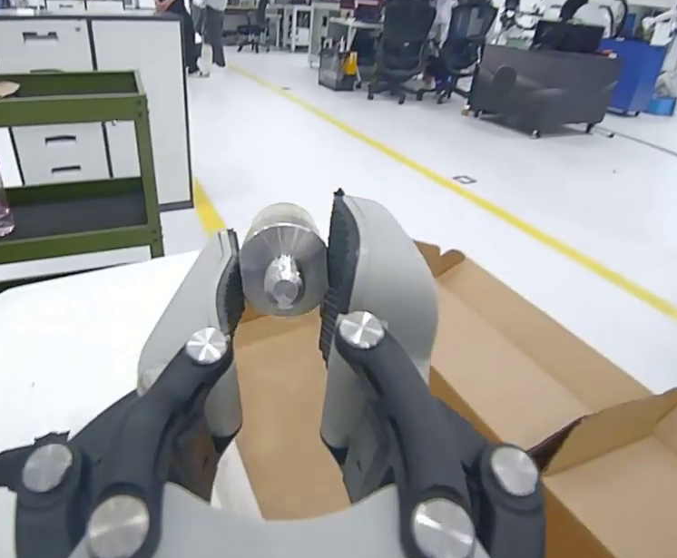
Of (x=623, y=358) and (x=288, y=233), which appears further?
(x=623, y=358)

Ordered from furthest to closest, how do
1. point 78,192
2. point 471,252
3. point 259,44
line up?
1. point 259,44
2. point 471,252
3. point 78,192

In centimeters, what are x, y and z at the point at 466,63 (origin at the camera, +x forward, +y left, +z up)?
(360.3, -109.6, 183.8)

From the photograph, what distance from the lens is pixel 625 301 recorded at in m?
1.59

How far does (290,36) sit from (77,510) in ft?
19.42

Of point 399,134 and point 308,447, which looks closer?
point 308,447

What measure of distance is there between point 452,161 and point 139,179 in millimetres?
1925

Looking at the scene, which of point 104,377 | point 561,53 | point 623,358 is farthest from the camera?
point 561,53

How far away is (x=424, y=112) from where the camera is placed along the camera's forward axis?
3.49 metres

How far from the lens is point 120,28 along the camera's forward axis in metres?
1.48

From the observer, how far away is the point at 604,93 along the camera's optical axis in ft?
9.95

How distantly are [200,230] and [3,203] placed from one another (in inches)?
33.52

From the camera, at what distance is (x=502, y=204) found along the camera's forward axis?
7.126 feet

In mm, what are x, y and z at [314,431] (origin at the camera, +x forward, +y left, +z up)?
(446, 25, -152)

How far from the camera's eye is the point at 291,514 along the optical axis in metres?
0.38

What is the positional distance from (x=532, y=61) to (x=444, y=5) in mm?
943

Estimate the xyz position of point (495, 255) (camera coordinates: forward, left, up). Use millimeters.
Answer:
(1776, -627, 91)

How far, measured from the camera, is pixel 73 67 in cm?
146.4

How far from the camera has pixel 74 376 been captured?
47.8 cm

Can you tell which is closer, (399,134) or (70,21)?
(70,21)

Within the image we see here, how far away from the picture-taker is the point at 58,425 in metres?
0.43

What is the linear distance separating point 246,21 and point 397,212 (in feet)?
14.34

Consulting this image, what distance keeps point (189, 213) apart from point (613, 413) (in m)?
1.83
